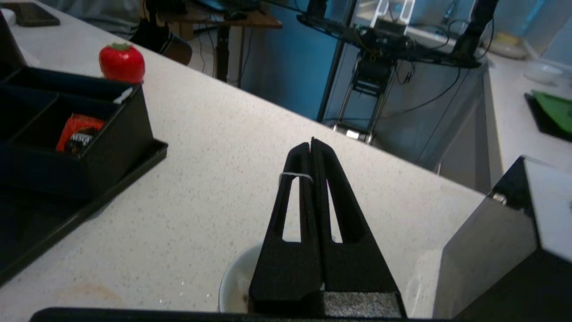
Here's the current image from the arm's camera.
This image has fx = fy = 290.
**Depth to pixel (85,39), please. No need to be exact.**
Roughly 66 centimetres from the viewpoint.

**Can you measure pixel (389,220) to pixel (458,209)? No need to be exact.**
It comes to 11 centimetres.

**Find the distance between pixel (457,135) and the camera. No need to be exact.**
I'd estimate 109 centimetres.

